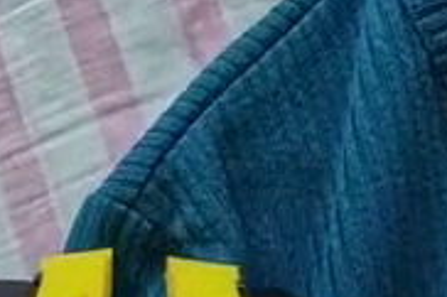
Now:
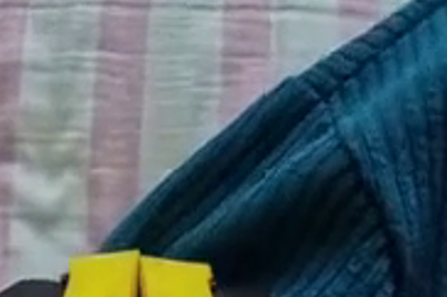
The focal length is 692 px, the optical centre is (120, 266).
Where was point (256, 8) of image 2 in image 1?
[20, 151]
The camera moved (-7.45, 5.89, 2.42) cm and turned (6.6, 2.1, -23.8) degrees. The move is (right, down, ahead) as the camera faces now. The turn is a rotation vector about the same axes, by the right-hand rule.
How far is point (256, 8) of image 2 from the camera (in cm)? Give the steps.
Same point in image 1: (20, 151)
Lens distortion: too large to triangulate
Depth ≈ 21.3 cm
